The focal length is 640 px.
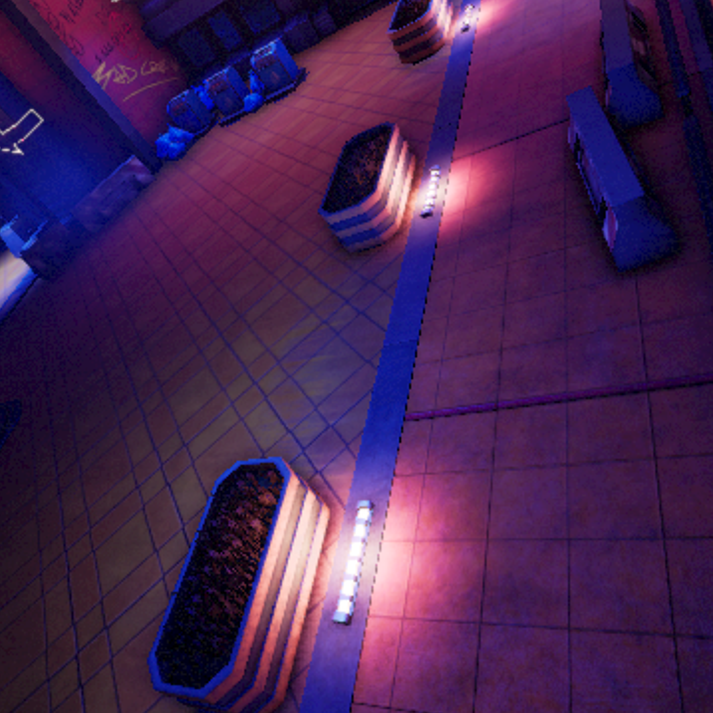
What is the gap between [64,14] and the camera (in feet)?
54.2

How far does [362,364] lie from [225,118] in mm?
12753

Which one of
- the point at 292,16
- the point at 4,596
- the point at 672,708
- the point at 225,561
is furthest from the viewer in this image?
the point at 292,16

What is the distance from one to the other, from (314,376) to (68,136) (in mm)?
14504

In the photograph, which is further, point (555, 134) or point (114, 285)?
point (114, 285)

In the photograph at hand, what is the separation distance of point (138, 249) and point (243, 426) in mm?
8362

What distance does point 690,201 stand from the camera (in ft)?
23.5

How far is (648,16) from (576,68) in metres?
1.30

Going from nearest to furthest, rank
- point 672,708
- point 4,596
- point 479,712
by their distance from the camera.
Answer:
point 672,708 → point 479,712 → point 4,596

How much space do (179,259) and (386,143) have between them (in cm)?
552

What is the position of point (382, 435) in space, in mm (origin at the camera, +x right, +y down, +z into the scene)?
(258, 864, 7195)

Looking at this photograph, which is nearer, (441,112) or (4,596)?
(4,596)

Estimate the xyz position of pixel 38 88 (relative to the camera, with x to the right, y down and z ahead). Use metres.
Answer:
(-9.13, -7.70, 17.11)

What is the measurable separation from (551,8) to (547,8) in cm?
11

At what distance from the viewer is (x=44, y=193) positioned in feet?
63.4

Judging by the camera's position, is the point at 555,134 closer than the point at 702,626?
No

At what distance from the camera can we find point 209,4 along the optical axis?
18207 mm

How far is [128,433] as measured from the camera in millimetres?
9932

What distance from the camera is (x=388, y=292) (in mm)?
8843

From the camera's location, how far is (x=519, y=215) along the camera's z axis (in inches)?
334

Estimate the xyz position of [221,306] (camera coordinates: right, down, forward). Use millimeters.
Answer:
(-2420, -901, 11042)

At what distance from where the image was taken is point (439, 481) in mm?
6462

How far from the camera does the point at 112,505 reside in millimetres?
8938
